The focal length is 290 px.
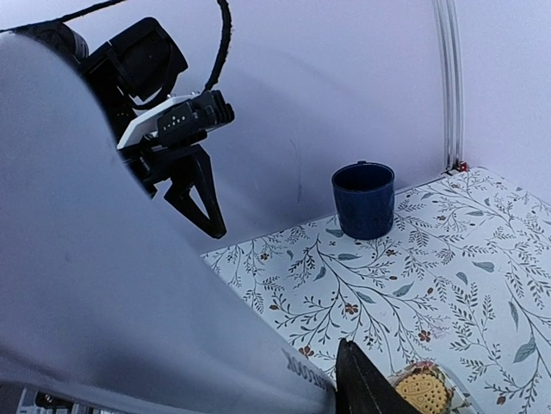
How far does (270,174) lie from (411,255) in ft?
0.886

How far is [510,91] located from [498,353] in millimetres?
416

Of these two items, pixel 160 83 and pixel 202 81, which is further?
pixel 202 81

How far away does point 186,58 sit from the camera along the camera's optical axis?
1.286 ft

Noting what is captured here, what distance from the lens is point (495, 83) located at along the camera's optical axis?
15.39 inches

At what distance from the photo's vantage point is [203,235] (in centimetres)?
50.9

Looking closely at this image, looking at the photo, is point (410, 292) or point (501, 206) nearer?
point (410, 292)

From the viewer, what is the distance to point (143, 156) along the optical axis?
0.215 m

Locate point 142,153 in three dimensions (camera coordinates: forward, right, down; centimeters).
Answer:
(21.5, -10.7, -4.2)

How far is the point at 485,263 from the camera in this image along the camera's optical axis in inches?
11.97

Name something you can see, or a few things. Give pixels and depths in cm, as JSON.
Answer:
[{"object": "dark blue mug", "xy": [363, 200], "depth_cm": 36.8}]

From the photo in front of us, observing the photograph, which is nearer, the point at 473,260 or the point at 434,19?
the point at 473,260

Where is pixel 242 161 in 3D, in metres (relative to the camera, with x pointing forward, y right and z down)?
(0.487, -0.057, -0.073)

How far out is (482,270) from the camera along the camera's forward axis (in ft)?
0.978

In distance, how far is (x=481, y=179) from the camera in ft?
1.507

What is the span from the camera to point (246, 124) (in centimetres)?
46.1

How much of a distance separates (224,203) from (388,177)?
27.9 cm

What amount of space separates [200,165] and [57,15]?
382 mm
